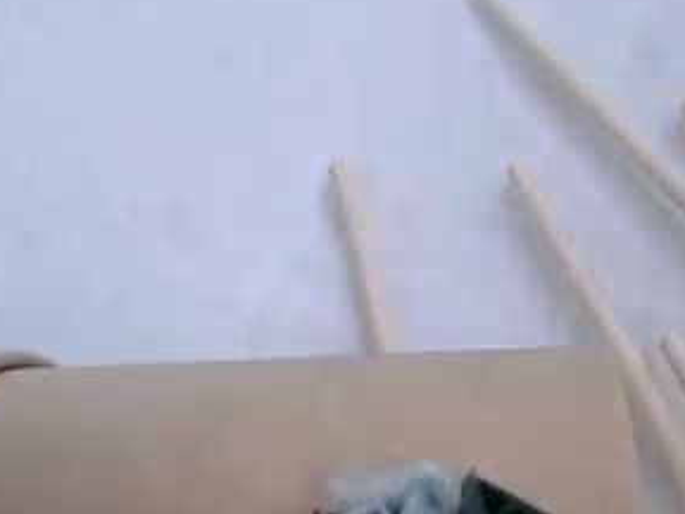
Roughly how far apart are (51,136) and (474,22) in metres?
0.085

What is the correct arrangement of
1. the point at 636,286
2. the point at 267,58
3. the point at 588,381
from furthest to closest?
1. the point at 267,58
2. the point at 636,286
3. the point at 588,381

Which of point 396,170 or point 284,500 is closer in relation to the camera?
point 284,500

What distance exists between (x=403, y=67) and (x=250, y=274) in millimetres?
50

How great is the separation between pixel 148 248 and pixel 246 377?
3.09 inches

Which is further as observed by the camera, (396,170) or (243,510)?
(396,170)

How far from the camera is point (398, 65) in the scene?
0.208 meters

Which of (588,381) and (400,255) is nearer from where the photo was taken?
(588,381)

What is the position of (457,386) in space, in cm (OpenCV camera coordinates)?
(1.4, 1.6, 13.5)

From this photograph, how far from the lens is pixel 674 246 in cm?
17.8

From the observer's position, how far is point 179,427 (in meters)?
0.122

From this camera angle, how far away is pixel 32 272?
207 millimetres

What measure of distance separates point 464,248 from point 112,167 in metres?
0.071

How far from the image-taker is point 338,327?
0.187m

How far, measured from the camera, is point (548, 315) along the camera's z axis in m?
0.179

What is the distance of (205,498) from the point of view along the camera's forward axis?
11.7 centimetres

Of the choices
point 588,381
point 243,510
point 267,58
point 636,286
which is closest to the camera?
point 243,510

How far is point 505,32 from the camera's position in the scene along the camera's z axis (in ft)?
0.676

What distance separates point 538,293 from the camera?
0.593 ft

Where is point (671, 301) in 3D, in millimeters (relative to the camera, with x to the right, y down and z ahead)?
(54, 7, 174)

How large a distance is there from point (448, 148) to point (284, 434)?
89mm

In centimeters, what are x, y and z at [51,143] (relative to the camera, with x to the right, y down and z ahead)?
(-5.6, -2.2, 21.9)

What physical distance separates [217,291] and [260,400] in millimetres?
72
